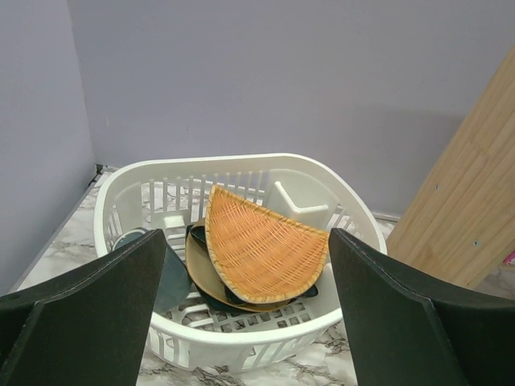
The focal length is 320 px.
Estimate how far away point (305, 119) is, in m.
0.661
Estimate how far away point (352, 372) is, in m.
0.471
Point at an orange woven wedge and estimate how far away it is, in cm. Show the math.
Pixel: (267, 256)
Edges: (206, 232), (316, 279)
Apparent size = √((316 - 206)² + (279 - 232)²) = 120 px
Real size ≈ 18.3 cm
Depth = focal length × real size / apparent size = 320 × 18.3 / 120 = 48.8 cm
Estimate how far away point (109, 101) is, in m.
0.653
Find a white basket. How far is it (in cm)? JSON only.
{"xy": [290, 184], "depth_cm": 62.2}
